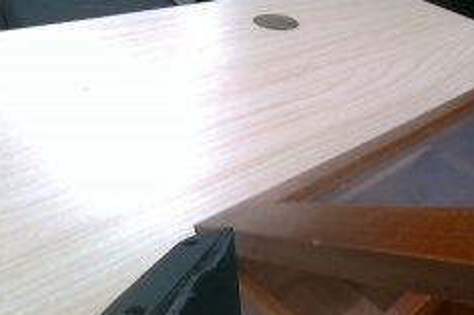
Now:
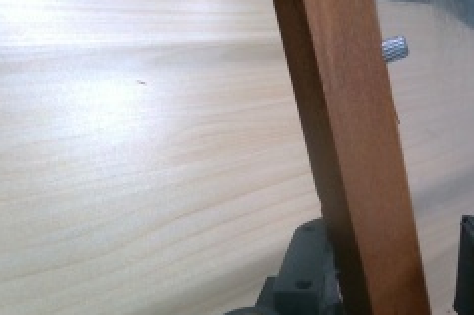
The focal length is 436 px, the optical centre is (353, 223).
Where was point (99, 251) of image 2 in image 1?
[53, 194]
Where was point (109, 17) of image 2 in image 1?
[59, 50]
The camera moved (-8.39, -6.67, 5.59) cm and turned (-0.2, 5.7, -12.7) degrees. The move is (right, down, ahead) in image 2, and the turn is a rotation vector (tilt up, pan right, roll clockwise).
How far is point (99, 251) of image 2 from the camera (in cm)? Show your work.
Match in image 1: (53, 194)
Lens distortion: small
Corrected for the turn = (53, 194) rotated by (0.2, -5.7, 12.7) degrees = (0, 115)
Disparity in y = 115 - 251 = -136 px
Pixels from centre = 115 - 223 = -108 px
Depth = (focal length * move down - pixels from centre * move ahead) / disparity = (436 * (-6.67) - (-108) * 5.59) / (-136) = (-2908.12 - (-603.72)) / (-136) = -2304.4 / (-136) = 16.9 cm
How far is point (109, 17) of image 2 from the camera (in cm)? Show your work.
Match in image 1: (59, 50)
Lens distortion: small
Corrected for the turn = (59, 50) rotated by (0.2, -5.7, 12.7) degrees = (41, -34)
Disparity in x = 41 - 109 = -68 px
Pixels from centre = 41 - 353 = -312 px
Depth = (focal length * move right - pixels from centre * move ahead) / disparity = (436 * (-8.39) - (-312) * 5.59) / (-68) = (-3658.04 - (-1744.08)) / (-68) = -1913.96 / (-68) = 28.1 cm
